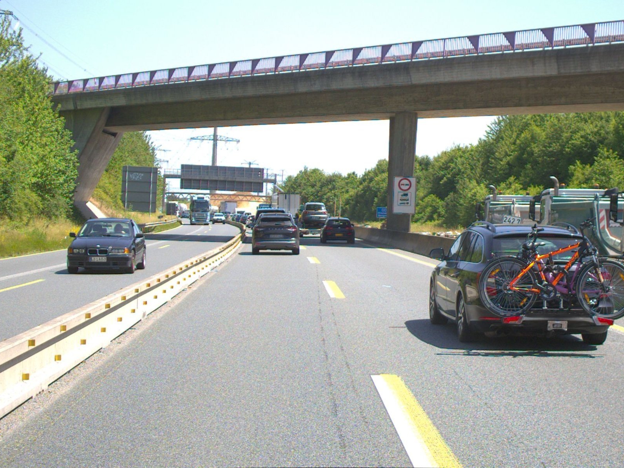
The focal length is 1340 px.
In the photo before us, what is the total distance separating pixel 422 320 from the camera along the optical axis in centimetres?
1938

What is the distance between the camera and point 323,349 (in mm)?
15134

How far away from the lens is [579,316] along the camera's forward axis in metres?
14.3

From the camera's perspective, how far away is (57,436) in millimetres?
9118

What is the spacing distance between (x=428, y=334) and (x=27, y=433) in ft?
28.7

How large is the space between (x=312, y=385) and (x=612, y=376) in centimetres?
300

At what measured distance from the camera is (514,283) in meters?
14.5

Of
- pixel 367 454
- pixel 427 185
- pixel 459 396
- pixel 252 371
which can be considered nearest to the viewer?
pixel 367 454

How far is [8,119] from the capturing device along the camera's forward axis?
59618 mm

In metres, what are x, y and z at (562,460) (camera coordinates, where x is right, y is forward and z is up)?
(1.58, 8.43, -1.42)

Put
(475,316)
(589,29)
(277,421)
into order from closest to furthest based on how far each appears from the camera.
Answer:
(277,421) < (475,316) < (589,29)

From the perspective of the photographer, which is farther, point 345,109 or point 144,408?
point 345,109

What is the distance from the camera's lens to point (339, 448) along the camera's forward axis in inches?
346

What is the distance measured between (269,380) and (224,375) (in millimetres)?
538

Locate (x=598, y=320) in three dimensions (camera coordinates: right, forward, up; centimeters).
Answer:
(299, 1391, -90)

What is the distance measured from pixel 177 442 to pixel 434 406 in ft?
8.13

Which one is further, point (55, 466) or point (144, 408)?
point (144, 408)

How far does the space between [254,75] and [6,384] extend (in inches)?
2778

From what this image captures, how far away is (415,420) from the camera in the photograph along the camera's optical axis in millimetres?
9922

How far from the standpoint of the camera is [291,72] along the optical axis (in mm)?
76788

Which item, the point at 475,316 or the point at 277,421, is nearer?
the point at 277,421

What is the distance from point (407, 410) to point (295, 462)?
240 cm

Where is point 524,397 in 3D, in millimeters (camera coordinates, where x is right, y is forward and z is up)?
(1800, 11321, -1379)
